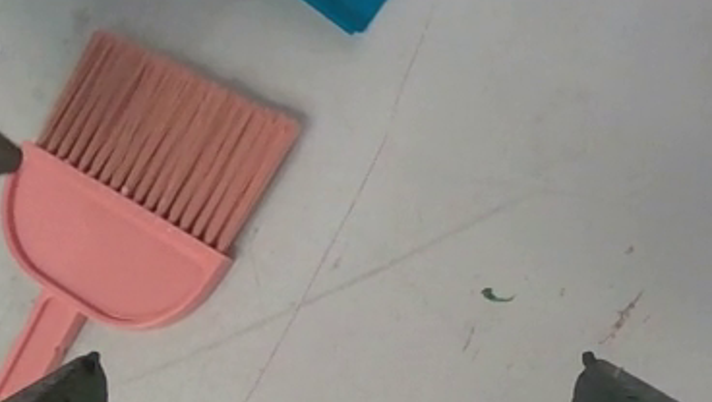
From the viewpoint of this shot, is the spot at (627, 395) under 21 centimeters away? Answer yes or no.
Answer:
yes
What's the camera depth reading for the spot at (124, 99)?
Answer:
about 38.3 centimeters
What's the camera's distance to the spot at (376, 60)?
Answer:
about 35.4 centimeters
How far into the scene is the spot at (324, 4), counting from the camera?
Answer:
about 36.2 centimeters
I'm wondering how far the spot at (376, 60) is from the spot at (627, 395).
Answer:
about 24.8 centimeters
